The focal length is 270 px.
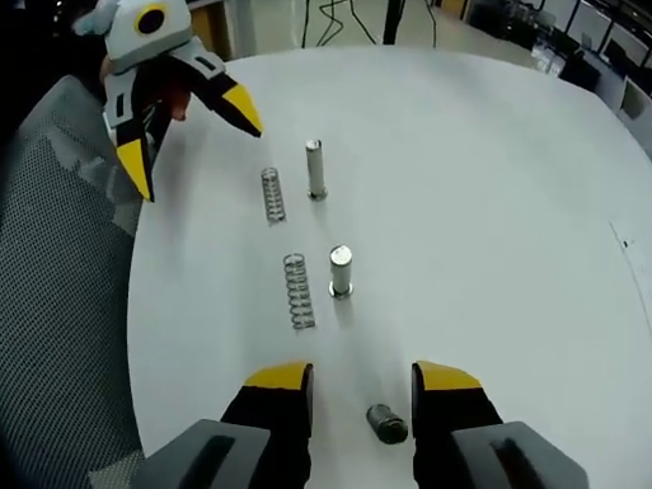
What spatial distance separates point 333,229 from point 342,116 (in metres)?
0.156

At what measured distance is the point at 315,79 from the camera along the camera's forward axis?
337 millimetres

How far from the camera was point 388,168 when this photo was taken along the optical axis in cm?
24.8

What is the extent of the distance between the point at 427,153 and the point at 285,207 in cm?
15.9

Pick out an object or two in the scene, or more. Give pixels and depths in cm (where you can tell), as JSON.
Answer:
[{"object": "springs", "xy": [272, 194], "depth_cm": 23.1}, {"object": "mesh chair", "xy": [57, 280]}]

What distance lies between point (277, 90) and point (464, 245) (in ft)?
1.006

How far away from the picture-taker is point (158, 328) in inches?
7.08

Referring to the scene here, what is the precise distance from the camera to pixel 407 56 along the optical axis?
0.386m

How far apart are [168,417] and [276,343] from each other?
0.110m

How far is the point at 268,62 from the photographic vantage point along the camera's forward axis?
0.376 m

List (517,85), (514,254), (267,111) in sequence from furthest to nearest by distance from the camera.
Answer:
(517,85) → (267,111) → (514,254)

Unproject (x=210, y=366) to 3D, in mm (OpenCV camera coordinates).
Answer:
(-85, 86, 167)

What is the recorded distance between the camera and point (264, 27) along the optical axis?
2.242 metres

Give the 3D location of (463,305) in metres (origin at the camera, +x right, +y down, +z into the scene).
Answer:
(0.104, 0.047, 0.182)

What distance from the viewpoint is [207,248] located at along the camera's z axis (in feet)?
0.697

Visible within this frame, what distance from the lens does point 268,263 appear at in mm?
204

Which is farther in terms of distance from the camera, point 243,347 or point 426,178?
point 426,178

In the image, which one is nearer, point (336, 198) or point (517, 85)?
point (336, 198)
